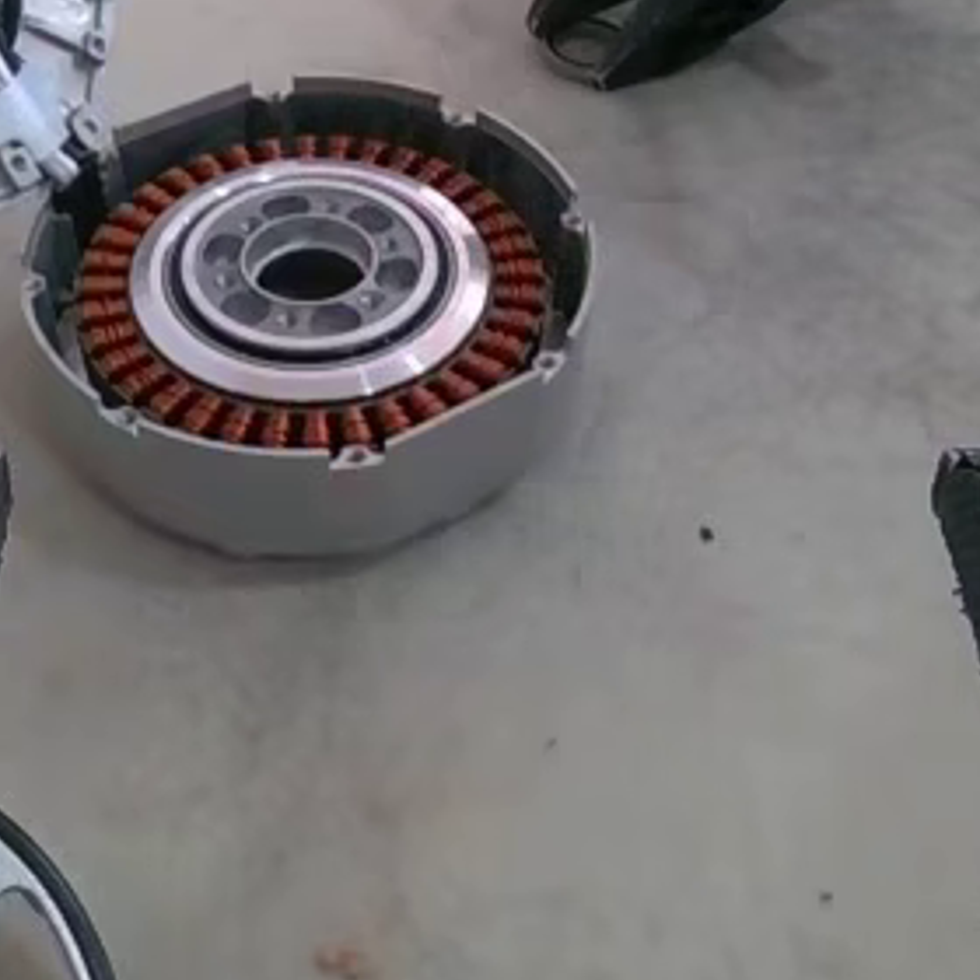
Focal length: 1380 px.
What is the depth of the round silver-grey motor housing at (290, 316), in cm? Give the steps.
Real size ≈ 9.2 cm
Endpoints: (29, 316), (586, 316)
Size in the image = 586 − 29 = 557 px
Depth = focal length × real size / size in the image = 1380 × 9.2 / 557 = 22.8 cm
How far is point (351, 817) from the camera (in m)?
0.186
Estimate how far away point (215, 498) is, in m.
0.204
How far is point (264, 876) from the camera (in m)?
0.180
